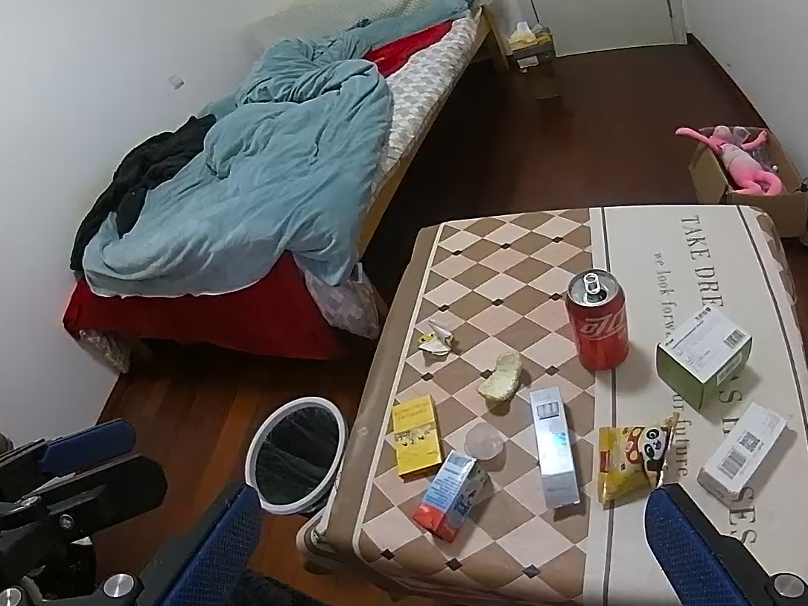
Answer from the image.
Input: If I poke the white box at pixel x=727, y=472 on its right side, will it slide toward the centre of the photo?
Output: yes
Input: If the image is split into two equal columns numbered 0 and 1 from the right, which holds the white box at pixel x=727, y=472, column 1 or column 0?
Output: column 0
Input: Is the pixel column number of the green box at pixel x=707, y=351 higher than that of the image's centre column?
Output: yes
